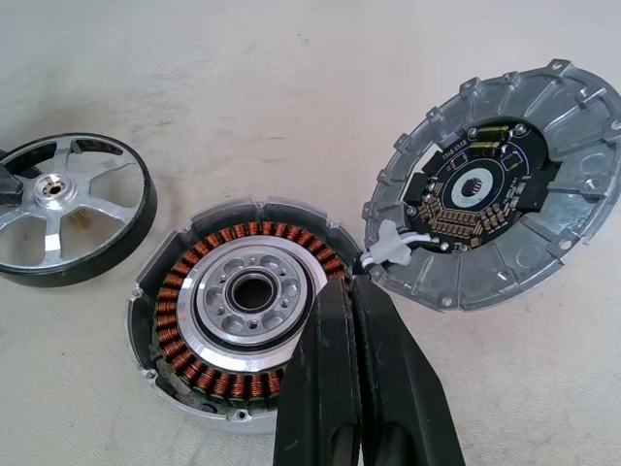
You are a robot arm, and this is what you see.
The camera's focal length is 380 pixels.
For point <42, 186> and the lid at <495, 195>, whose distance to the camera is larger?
Point <42, 186>, it's more distant.
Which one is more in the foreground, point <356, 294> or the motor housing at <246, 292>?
Point <356, 294>, I think.
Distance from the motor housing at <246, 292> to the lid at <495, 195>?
The distance is about 9.6 centimeters.
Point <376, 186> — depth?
16.7 centimeters.
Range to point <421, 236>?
It's roughly 13.5 centimeters from the lens.
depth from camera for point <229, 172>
Maybe 23.1 centimeters.
